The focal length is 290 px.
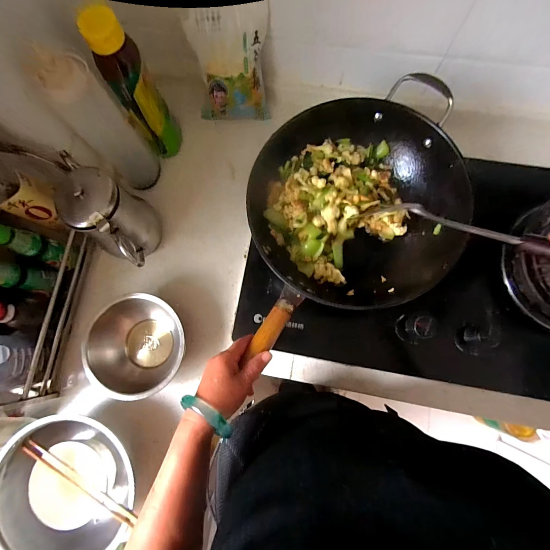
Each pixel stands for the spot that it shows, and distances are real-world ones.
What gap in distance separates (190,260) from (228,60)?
0.367 m

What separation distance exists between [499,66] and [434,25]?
0.463ft

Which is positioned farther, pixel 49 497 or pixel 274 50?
pixel 274 50

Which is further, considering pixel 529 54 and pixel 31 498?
pixel 529 54

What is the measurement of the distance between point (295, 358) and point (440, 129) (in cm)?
43.9

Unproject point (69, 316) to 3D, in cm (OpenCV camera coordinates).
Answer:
(-39.3, 8.1, 54.1)

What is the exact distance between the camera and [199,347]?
0.551 m

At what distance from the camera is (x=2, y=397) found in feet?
1.675

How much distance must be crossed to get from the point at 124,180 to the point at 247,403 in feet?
1.557

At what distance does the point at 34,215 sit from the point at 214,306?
0.348 m

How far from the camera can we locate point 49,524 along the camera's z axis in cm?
43.5

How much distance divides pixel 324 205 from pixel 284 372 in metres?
0.304

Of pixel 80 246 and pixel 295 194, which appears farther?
pixel 80 246

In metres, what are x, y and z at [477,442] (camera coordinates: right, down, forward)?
(0.867, 0.722, 1.218)

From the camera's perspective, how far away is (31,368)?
0.478 meters

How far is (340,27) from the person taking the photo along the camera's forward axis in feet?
1.803

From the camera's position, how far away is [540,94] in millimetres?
562

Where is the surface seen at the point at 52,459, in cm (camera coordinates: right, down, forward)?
(-37.2, 30.9, 46.0)

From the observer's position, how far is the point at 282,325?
0.398 metres

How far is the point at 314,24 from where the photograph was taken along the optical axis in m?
0.552

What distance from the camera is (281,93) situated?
2.049 feet
